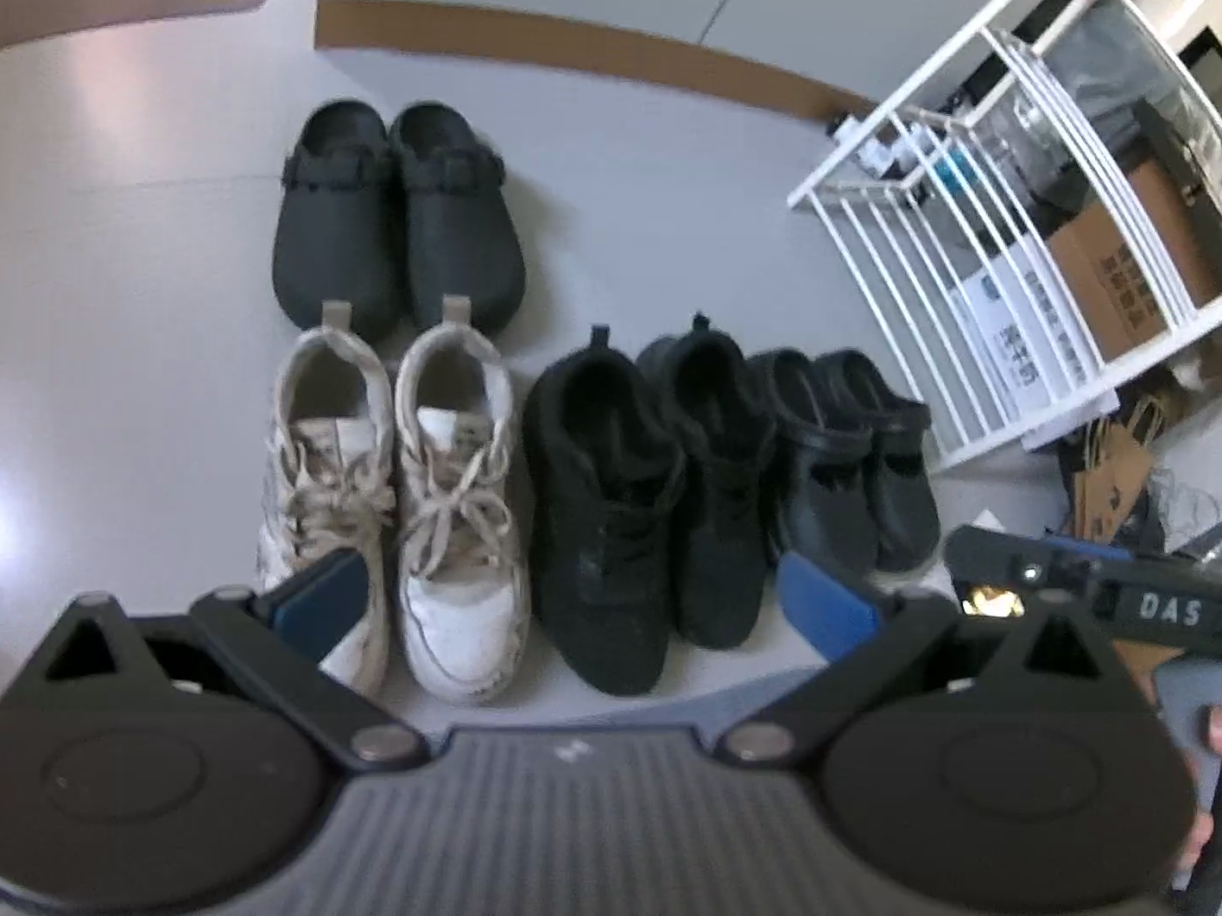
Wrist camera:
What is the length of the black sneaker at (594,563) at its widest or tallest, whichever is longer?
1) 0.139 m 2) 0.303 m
2)
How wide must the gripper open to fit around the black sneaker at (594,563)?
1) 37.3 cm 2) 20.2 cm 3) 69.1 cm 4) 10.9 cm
4)
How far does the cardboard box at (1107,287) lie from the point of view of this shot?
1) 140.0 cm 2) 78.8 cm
2)
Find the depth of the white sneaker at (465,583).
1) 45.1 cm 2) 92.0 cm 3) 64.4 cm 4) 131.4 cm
1)
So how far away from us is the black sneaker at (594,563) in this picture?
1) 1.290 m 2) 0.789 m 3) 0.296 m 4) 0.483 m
4)
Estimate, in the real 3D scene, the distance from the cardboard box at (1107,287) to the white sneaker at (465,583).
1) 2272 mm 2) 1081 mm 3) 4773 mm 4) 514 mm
2)
